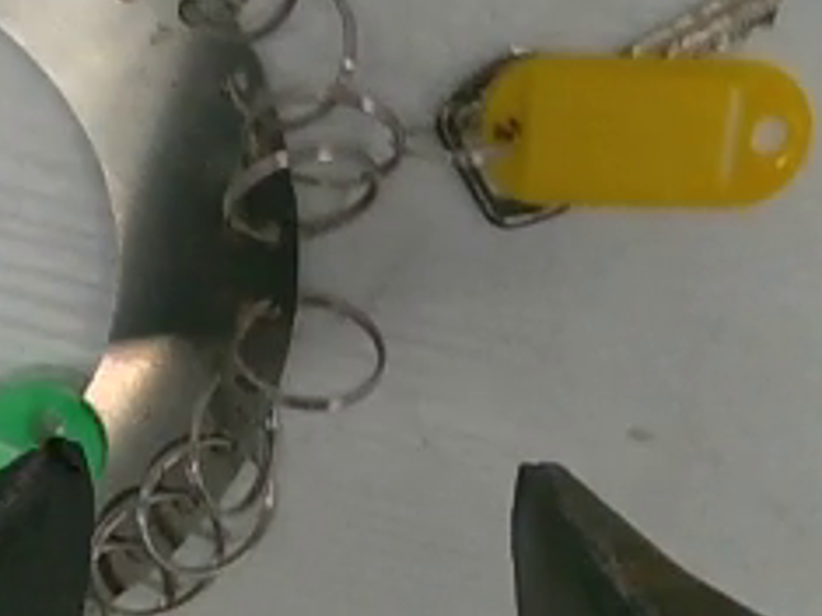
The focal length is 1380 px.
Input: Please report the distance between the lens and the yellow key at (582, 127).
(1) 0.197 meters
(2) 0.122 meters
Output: (1) 0.197 meters
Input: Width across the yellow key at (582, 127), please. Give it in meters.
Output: 0.021 meters
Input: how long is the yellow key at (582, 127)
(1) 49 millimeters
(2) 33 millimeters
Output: (1) 49 millimeters
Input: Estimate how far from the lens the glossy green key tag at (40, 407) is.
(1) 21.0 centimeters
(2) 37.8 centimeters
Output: (1) 21.0 centimeters
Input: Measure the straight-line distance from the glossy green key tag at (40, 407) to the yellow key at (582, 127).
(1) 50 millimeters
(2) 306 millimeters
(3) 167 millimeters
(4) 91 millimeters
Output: (4) 91 millimeters
